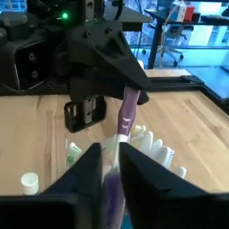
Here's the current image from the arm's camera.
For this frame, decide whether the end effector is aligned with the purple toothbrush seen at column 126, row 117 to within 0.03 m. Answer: yes
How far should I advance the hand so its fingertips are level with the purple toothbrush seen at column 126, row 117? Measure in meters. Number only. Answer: 0.049
